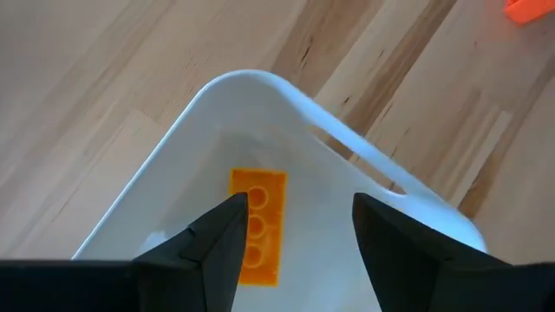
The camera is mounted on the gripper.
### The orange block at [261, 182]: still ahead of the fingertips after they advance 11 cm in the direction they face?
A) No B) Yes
A

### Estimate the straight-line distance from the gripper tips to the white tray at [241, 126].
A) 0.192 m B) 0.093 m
B

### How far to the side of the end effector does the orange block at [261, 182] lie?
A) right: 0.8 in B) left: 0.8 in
B

